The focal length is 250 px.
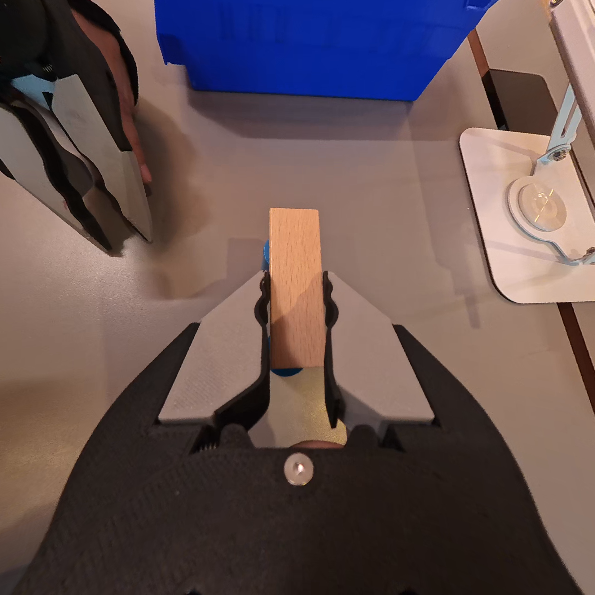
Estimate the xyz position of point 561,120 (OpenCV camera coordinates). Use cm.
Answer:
(27.8, -18.7, 26.3)

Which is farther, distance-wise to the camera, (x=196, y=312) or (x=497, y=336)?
(x=497, y=336)

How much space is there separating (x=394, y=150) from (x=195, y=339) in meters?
0.313

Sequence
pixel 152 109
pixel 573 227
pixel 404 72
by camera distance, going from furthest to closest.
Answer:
pixel 573 227, pixel 404 72, pixel 152 109

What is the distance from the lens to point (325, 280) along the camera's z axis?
0.125m

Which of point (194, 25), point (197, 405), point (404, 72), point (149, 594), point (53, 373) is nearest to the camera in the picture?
point (149, 594)

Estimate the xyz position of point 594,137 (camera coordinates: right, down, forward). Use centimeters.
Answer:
(20.4, -11.0, 17.1)

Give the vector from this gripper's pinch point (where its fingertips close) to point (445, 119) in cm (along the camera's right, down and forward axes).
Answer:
(18.8, -21.1, 16.4)

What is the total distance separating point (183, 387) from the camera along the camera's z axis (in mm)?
70

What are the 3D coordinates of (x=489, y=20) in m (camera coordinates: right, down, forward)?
(0.293, -0.423, 0.382)

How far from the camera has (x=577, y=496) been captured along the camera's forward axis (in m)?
0.229

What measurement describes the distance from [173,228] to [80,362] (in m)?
0.127

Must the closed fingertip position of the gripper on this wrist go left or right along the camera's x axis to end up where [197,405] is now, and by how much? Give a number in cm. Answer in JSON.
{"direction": "left", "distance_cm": 2.6}

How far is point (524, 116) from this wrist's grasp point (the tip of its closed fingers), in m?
0.436

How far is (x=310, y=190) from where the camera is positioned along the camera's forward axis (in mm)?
258

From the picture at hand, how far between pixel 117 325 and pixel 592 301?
486mm

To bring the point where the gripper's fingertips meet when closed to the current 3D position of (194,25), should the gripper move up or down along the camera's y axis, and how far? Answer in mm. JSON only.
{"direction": "up", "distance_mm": 208}

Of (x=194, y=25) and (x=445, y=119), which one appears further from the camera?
(x=445, y=119)

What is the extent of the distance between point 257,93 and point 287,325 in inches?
11.05

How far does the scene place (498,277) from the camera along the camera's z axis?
0.880ft

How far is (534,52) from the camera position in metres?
0.383

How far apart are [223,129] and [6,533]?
1.165 feet

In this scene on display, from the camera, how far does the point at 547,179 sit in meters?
0.312

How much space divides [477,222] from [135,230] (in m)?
0.347

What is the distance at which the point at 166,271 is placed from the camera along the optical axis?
0.214 metres

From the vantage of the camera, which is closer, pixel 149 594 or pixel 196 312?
pixel 149 594

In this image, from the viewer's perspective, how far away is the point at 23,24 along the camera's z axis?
13.0 centimetres
